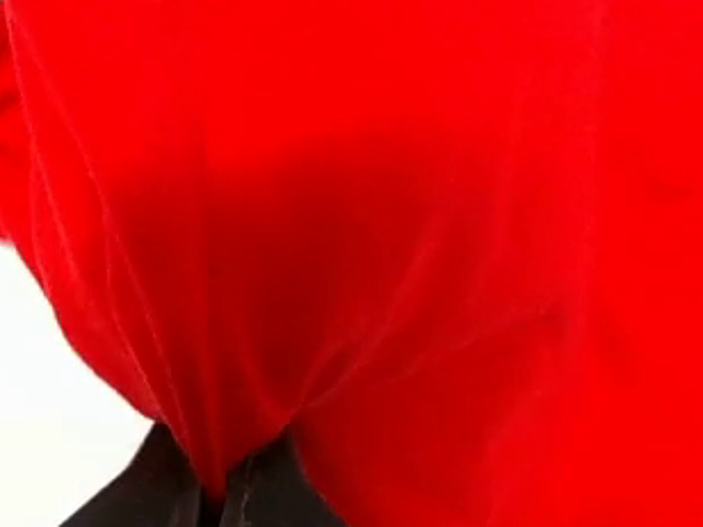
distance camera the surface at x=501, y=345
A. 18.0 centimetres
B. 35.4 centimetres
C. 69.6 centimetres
A
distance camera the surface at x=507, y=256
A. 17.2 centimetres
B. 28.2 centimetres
A
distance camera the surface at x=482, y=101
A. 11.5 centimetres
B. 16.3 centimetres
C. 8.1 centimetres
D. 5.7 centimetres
B
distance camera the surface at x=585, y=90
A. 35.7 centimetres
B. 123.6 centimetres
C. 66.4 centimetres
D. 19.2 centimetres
D
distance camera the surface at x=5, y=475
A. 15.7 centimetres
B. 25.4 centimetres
B
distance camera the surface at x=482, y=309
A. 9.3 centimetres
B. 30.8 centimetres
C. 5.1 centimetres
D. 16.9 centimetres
D
